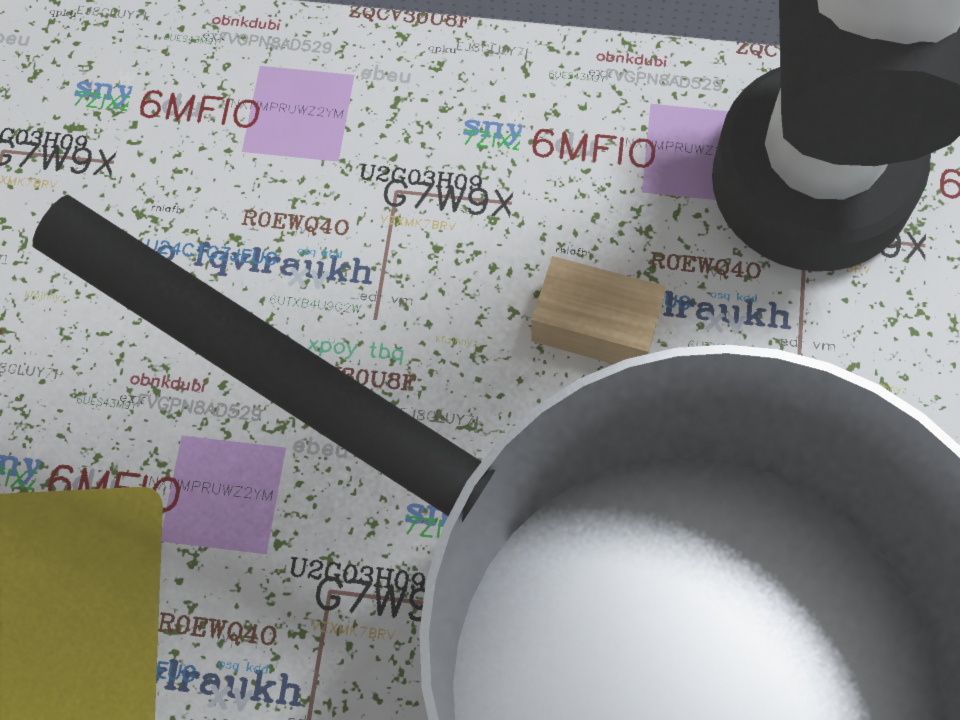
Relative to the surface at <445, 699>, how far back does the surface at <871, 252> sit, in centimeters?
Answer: Approximately 10.1 centimetres.
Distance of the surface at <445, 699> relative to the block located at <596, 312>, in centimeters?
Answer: Approximately 17.3 centimetres.
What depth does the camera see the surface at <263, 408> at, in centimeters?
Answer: Approximately 60.1 centimetres.
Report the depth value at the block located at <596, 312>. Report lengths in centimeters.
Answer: Approximately 58.7 centimetres.
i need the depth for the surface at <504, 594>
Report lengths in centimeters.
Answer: Approximately 56.6 centimetres.
